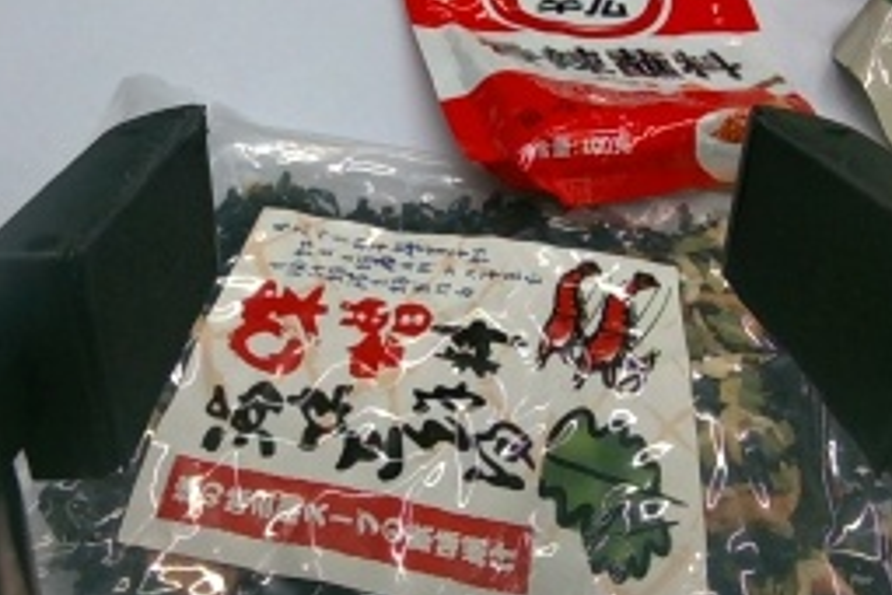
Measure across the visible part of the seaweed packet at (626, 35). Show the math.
Physical size ~ 15.2 cm
Endpoints: (418, 35), (757, 35)
Apparent size = 757 - 418 = 339 px
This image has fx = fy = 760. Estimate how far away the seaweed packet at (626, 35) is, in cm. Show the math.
Depth = focal length * physical size / apparent size = 760 * 15.2 / 339 = 34.1 cm
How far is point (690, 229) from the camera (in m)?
0.233
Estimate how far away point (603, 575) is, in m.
0.151
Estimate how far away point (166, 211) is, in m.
0.091
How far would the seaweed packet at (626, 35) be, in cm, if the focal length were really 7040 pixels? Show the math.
Depth = focal length * physical size / apparent size = 7040 * 15.2 / 339 = 315.7 cm
